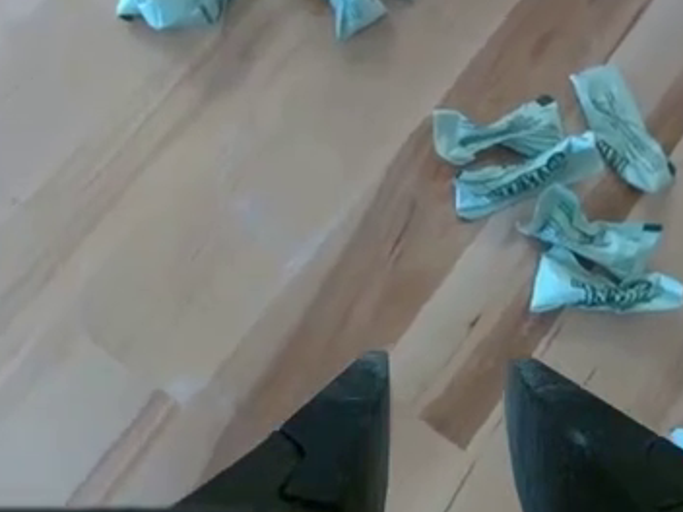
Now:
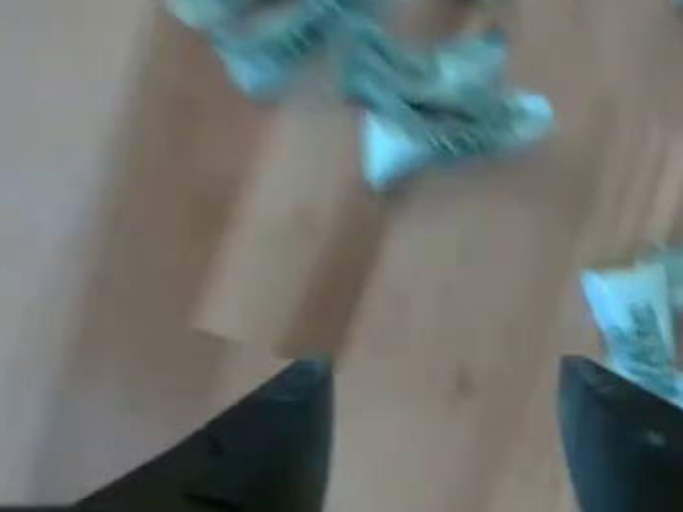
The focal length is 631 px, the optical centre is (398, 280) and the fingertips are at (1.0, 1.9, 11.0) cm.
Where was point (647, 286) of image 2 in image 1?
out of view
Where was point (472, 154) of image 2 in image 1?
[613, 306]
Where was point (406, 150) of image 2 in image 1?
[563, 289]
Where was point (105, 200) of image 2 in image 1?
[336, 259]
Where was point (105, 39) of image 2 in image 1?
[375, 148]
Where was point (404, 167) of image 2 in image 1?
[557, 301]
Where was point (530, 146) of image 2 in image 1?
[657, 314]
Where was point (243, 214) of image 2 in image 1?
[432, 301]
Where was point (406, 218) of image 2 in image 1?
[548, 341]
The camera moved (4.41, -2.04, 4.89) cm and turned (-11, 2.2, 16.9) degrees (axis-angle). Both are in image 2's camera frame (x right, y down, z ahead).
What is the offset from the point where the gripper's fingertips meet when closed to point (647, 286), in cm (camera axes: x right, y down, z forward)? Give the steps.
Match in image 1: out of view, so can't triangulate
Estimated depth ≈ 19.6 cm
Right of the camera = (x − centre x) × depth / focal length = (647 − 398) × 19.6 / 631 = 7.7 cm
Down from the camera = (y − centre y) × depth / focal length = (286 − 280) × 19.6 / 631 = 0.2 cm
Offset = (right, down, depth) − fingertips = (7.7, 0.2, 19.6) − (1.0, 1.9, 11.0) = (6.7, -1.7, 8.6) cm
Is that point where the fingertips would close? no
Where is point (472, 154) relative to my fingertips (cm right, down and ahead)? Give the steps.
Match in image 1: (613, 306)
Lens distortion: small
With the camera's turn undone = (613, 306) rotated by (11, -2.2, -16.9) degrees = (571, 125)
Parallax in x = 571 − 472 = 99 px
Pixels from centre = 571 − 398 = 173 px
Depth = (focal length × move right − pixels from centre × move ahead) / parallax = (631 × 4.41 − 173 × 4.89) / 99 = (2782.71 − 845.97) / 99 = 1936.74 / 99 = 19.6 cm
Right of the camera = (x − centre x) × depth / focal length = (472 − 398) × 19.6 / 631 = 2.3 cm
Down from the camera = (y − centre y) × depth / focal length = (154 − 280) × 19.6 / 631 = -3.9 cm
Offset = (right, down, depth) − fingertips = (2.3, -3.9, 19.6) − (1.0, 1.9, 11.0) = (1.3, -5.8, 8.6) cm
Is that point where the fingertips would close? no
